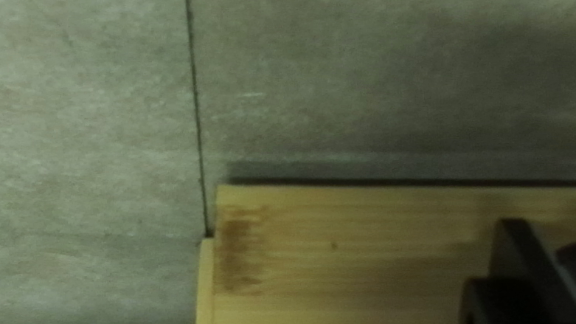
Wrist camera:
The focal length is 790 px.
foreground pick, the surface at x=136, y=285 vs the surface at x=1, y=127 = surface at x=1, y=127
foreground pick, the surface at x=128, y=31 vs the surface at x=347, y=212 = surface at x=128, y=31
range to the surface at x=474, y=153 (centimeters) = 20
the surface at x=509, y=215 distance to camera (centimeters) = 19
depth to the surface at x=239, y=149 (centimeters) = 19
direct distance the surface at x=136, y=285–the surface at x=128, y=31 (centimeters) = 15
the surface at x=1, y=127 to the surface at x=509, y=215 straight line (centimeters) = 12
